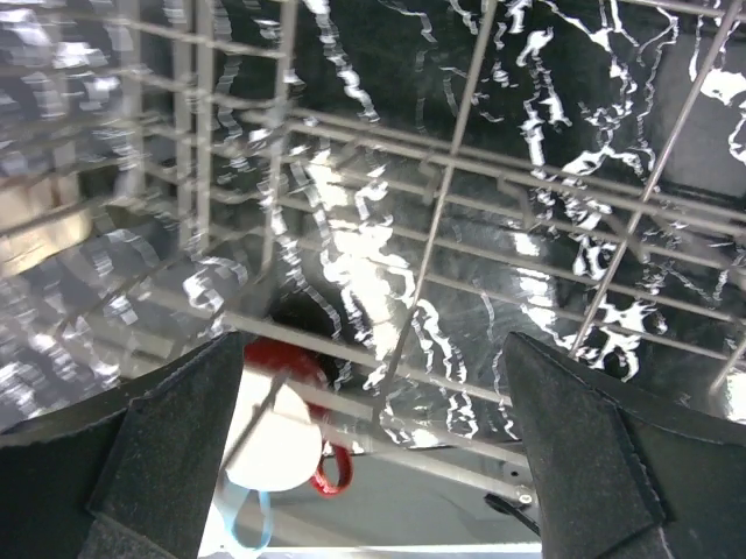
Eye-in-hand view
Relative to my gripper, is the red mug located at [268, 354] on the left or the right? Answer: Left
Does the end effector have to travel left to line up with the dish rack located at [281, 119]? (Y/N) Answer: Y
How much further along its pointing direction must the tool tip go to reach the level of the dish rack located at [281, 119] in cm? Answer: 17.3 centimeters
